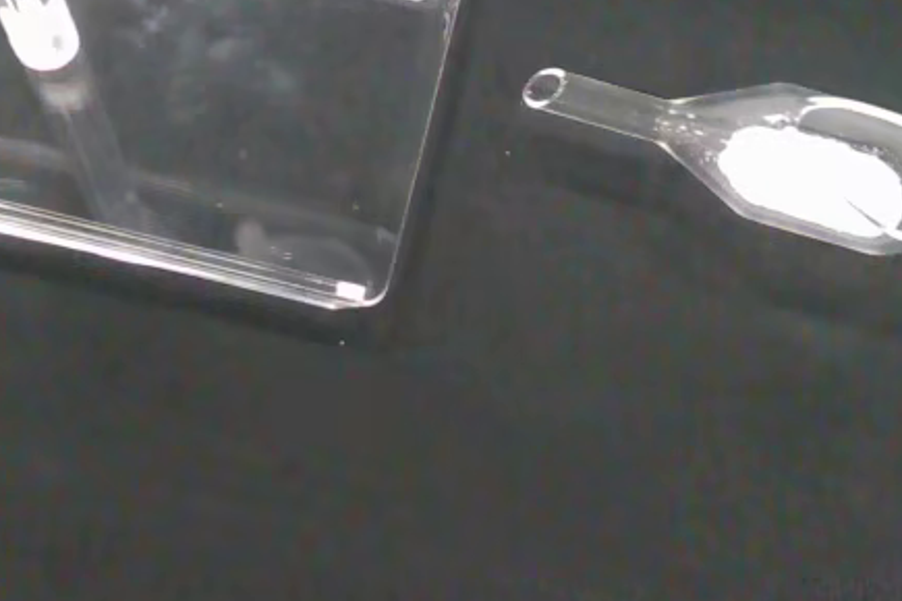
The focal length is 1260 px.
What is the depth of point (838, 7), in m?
0.350
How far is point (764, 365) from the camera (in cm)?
30.7
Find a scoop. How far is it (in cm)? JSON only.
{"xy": [844, 173], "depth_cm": 32.2}
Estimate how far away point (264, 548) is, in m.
0.282
